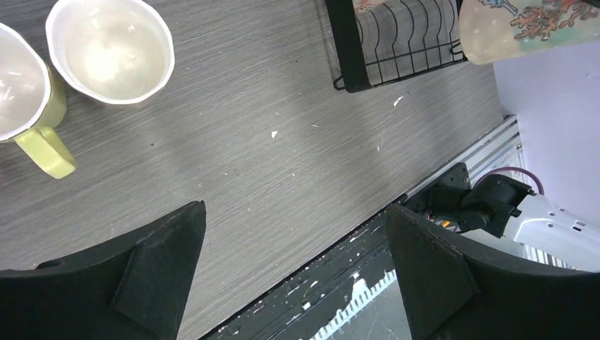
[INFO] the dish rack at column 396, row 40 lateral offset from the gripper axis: right 15.8 centimetres
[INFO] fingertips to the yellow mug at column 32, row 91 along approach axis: 15.3 centimetres
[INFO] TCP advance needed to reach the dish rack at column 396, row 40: 39.2 centimetres
